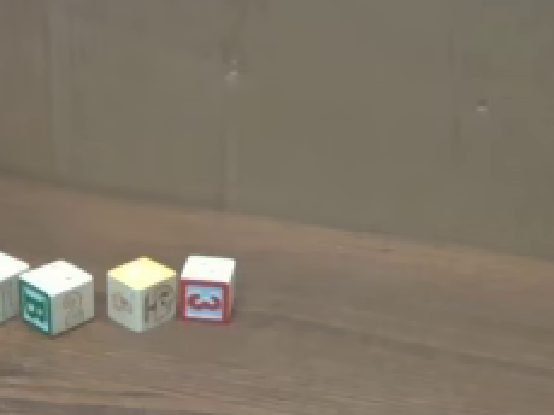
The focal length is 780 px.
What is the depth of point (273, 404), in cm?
41.7
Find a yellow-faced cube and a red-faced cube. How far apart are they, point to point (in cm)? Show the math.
Yellow-faced cube: at (140, 283), depth ≈ 45.7 cm
Red-faced cube: at (208, 271), depth ≈ 47.8 cm
Difference in the image plane ≈ 3.7 cm
Depth difference = 47.8 - 45.7 = 2.1 cm
Total distance = √(difference in the image plane² + depth difference²) = √(3.7² + 2.1²) = 4.3 cm
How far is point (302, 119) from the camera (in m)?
0.60
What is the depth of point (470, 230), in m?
0.62
